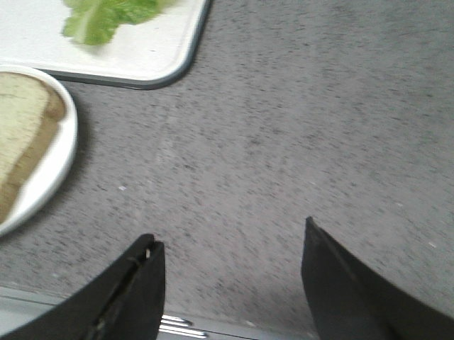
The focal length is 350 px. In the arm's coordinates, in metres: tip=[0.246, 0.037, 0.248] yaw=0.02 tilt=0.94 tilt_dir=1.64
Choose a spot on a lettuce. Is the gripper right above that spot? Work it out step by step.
Lettuce: pixel (93, 21)
Going straight down, the gripper lands at: (248, 324)
Error right in the image: about -0.145 m
Error up in the image: about 0.282 m
Image right, in the arm's axes = (cos(yaw), sin(yaw)) = (cos(0.02), sin(0.02)) = (1.000, 0.020)
Image up, in the arm's axes = (-sin(yaw), cos(yaw)) = (-0.020, 1.000)
Move = error right * image right + error up * image up = -0.145 * (1.000, 0.020) + 0.282 * (-0.020, 1.000) = (-0.151, 0.279) m
Goal = tip + move = (0.246, 0.037) + (-0.151, 0.279) = (0.095, 0.316) m
Length of the move = sqrt((-0.151)^2 + 0.279^2) = 0.317 m
Lined up (within 0.02 m)? 0.317 >= 0.02, so no
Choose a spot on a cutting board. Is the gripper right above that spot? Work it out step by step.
Cutting board: pixel (147, 54)
Going straight down, the gripper lands at: (248, 324)
Error right in the image: about -0.092 m
Error up in the image: about 0.250 m
Image right, in the arm's axes = (cos(yaw), sin(yaw)) = (cos(0.02), sin(0.02)) = (1.000, 0.020)
Image up, in the arm's axes = (-sin(yaw), cos(yaw)) = (-0.020, 1.000)
Move = error right * image right + error up * image up = -0.092 * (1.000, 0.020) + 0.250 * (-0.020, 1.000) = (-0.097, 0.248) m
Goal = tip + move = (0.246, 0.037) + (-0.097, 0.248) = (0.149, 0.285) m
Length of the move = sqrt((-0.097)^2 + 0.248^2) = 0.266 m
Lined up (within 0.02 m)? 0.266 >= 0.02, so no
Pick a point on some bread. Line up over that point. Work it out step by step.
Bread: pixel (32, 108)
Going straight down, the gripper lands at: (248, 324)
Error right in the image: about -0.179 m
Error up in the image: about 0.170 m
Image right, in the arm's axes = (cos(yaw), sin(yaw)) = (cos(0.02), sin(0.02)) = (1.000, 0.020)
Image up, in the arm's axes = (-sin(yaw), cos(yaw)) = (-0.020, 1.000)
Move = error right * image right + error up * image up = -0.179 * (1.000, 0.020) + 0.170 * (-0.020, 1.000) = (-0.182, 0.166) m
Goal = tip + move = (0.246, 0.037) + (-0.182, 0.166) = (0.064, 0.203) m
Length of the move = sqrt((-0.182)^2 + 0.166^2) = 0.246 m
Lined up before moving (within 0.02 m)? 0.246 >= 0.02, so no
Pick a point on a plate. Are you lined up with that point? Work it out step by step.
Plate: pixel (51, 170)
Going straight down, the gripper lands at: (248, 324)
Error right in the image: about -0.159 m
Error up in the image: about 0.117 m
Image right, in the arm's axes = (cos(yaw), sin(yaw)) = (cos(0.02), sin(0.02)) = (1.000, 0.020)
Image up, in the arm's axes = (-sin(yaw), cos(yaw)) = (-0.020, 1.000)
Move = error right * image right + error up * image up = -0.159 * (1.000, 0.020) + 0.117 * (-0.020, 1.000) = (-0.161, 0.114) m
Goal = tip + move = (0.246, 0.037) + (-0.161, 0.114) = (0.085, 0.151) m
Length of the move = sqrt((-0.161)^2 + 0.114^2) = 0.197 m
Lined up (within 0.02 m)? 0.197 >= 0.02, so no
